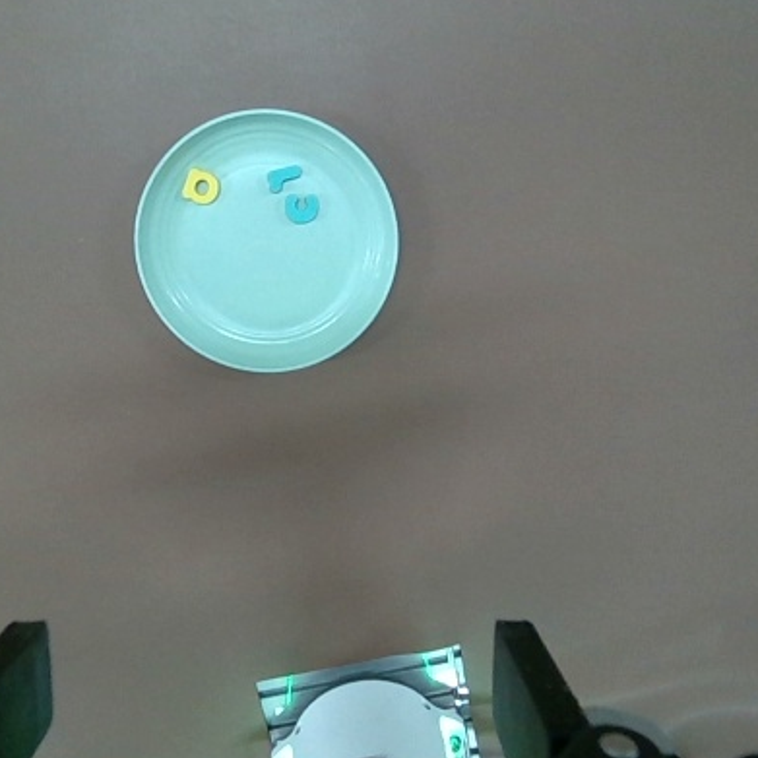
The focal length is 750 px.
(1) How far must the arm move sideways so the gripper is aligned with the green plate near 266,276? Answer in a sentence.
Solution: To line the gripper up with the green plate near 266,276, it needs to move 1.3 inches to the left.
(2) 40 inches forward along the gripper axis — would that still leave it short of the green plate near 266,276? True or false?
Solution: false
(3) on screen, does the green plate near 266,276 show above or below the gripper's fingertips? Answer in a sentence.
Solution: The green plate near 266,276 appears above the gripper's fingertips in the picture.
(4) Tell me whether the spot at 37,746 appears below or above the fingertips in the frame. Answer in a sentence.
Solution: In the frame, the spot at 37,746 is below the fingertips.
